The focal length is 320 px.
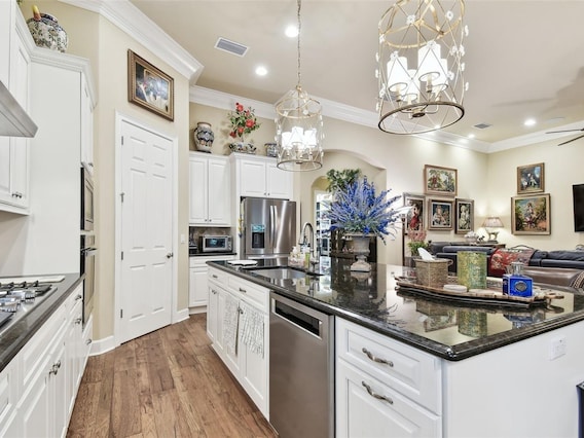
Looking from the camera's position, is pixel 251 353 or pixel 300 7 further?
pixel 300 7

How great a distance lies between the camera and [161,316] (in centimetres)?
395

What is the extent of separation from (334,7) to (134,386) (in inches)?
156

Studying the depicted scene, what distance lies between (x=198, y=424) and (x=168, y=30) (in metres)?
3.99

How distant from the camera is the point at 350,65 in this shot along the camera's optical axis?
14.5 feet

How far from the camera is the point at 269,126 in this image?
226 inches

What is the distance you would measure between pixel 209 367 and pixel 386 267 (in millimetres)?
1790

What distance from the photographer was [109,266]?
331 centimetres

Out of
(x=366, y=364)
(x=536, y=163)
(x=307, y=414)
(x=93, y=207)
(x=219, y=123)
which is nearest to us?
(x=366, y=364)

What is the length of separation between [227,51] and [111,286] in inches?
124

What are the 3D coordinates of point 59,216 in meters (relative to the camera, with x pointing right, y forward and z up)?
(-1.70, 2.35, 0.02)

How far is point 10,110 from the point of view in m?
1.50

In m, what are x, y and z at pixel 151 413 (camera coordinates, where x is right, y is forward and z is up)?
(-0.95, 2.16, -1.31)

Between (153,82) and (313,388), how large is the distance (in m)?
3.88

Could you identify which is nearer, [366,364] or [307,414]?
[366,364]

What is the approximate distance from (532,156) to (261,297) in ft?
26.7

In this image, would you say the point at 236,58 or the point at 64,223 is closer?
the point at 64,223

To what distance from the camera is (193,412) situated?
216cm

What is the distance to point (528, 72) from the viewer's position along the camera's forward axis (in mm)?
4490

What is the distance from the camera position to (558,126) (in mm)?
6732

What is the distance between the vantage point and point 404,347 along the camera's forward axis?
1.04 m

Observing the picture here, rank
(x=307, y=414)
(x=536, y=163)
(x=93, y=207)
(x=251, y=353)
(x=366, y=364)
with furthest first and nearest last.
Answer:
(x=536, y=163) → (x=93, y=207) → (x=251, y=353) → (x=307, y=414) → (x=366, y=364)

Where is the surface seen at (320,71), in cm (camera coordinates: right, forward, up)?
(41, 460, 214)
